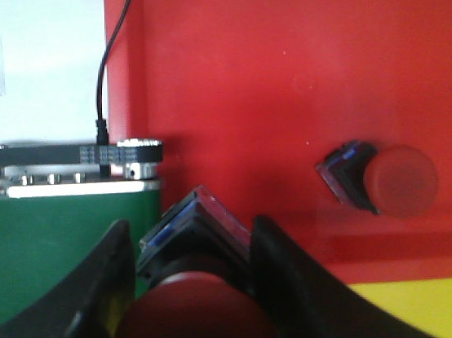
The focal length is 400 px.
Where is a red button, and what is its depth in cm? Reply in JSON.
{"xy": [400, 179], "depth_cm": 22.0}
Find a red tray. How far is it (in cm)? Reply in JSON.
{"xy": [257, 63], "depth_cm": 28.5}
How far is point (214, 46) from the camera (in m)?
0.284
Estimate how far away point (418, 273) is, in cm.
25.8
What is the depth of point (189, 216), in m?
0.135
